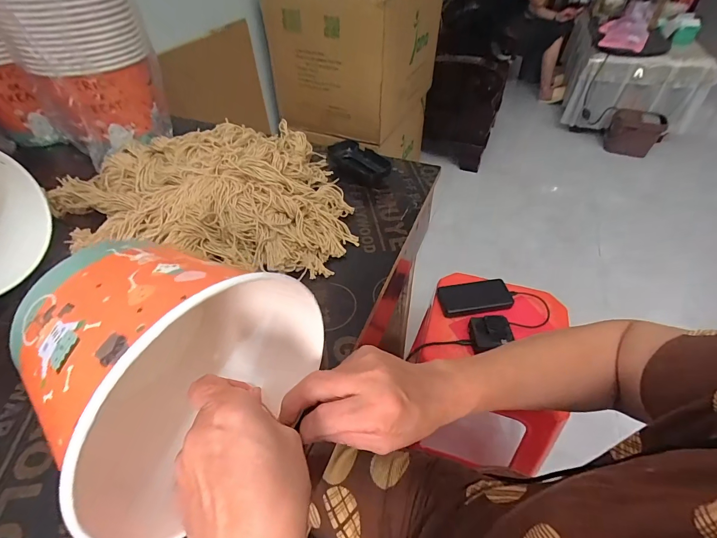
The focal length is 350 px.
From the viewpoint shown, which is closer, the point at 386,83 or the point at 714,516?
the point at 714,516

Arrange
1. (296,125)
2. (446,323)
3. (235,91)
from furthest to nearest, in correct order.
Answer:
1. (296,125)
2. (235,91)
3. (446,323)

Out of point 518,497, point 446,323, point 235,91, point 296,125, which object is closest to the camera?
point 518,497

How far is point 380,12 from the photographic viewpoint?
1042mm

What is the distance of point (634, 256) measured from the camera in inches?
83.28

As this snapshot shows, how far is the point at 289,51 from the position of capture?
3.789 ft

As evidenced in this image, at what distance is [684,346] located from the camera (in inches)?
10.90

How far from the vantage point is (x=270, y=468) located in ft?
0.62

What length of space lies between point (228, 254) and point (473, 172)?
83.62 inches

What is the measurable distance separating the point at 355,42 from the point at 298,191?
2.941 feet

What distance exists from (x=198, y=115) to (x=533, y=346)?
3.990 feet

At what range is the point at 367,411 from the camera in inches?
9.62

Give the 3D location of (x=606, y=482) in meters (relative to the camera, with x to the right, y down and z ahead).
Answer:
(0.167, 0.144, 0.238)

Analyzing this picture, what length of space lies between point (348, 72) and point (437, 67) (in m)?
1.07

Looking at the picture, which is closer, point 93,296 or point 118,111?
point 93,296

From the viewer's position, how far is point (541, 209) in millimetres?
2270

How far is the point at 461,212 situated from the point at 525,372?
6.573 feet

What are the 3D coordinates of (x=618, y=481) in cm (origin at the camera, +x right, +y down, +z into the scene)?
(17.2, 14.0, 23.4)

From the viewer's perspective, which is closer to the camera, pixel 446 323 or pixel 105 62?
pixel 105 62

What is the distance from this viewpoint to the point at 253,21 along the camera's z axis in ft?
3.62

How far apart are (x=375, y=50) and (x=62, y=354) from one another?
1225 millimetres

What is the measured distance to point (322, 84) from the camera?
1.23 meters

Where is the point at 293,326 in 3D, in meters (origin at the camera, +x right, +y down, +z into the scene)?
(-0.052, 0.046, 0.283)
